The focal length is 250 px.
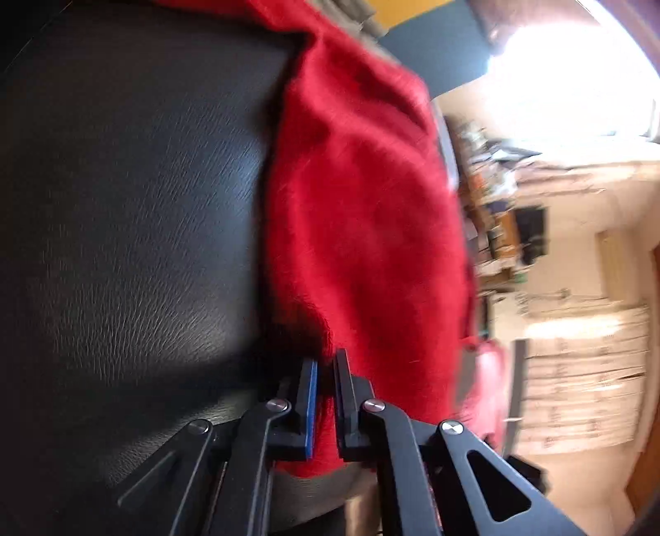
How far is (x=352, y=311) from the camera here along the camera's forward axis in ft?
0.473

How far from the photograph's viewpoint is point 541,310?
224.6 cm

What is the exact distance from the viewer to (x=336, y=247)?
0.142 metres

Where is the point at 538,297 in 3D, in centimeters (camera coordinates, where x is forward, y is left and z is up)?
(229.7, -264.6, -12.9)

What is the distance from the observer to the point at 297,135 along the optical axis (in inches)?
5.32

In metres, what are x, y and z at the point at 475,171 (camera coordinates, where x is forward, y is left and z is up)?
(1.130, -0.846, 0.646)

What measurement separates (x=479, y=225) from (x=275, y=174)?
163.5cm

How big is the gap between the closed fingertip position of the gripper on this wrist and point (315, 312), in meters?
0.024

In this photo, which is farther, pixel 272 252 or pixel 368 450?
pixel 272 252

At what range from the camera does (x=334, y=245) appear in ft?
0.464

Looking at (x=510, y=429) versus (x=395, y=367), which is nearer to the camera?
(x=395, y=367)

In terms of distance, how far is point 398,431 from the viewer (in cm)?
6.2

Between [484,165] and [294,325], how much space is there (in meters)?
1.492

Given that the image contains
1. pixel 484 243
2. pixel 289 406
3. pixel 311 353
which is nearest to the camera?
pixel 289 406

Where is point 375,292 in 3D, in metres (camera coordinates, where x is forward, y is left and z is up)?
(0.149, -0.030, -0.003)

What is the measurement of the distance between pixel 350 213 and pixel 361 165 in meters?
0.038

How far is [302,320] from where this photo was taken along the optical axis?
12.2cm

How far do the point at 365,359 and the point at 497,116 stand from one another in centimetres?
167.2

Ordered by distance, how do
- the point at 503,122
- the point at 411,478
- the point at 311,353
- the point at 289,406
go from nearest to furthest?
the point at 411,478, the point at 289,406, the point at 311,353, the point at 503,122

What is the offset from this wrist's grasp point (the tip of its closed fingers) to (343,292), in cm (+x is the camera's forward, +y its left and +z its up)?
(1.1, -1.1, 3.2)

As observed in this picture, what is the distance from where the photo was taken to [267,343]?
0.431 ft

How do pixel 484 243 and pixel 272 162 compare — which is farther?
pixel 484 243

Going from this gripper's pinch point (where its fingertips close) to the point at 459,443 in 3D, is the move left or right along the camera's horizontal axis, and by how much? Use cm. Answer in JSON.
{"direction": "right", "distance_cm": 3.9}

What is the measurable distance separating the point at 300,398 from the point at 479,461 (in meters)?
0.062

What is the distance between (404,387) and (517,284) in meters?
3.310

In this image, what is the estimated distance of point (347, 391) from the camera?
0.288ft

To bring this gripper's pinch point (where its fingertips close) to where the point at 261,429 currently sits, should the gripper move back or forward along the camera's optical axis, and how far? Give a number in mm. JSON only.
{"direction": "back", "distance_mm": 66}
